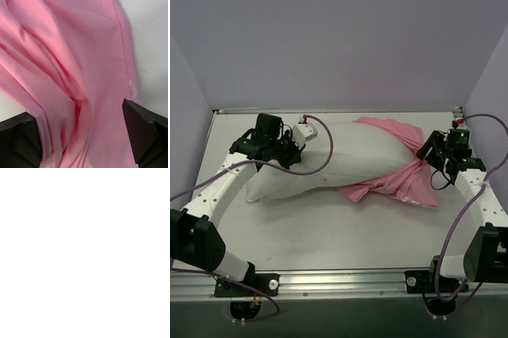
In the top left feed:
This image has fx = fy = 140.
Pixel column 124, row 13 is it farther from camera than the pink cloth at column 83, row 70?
Yep.

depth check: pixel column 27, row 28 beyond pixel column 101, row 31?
Nope.

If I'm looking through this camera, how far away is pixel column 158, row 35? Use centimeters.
25.6

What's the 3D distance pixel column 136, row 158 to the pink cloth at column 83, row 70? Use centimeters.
15.5

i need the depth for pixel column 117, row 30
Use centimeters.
26.5

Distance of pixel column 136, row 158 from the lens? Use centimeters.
10.7

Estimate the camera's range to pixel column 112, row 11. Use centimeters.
26.5

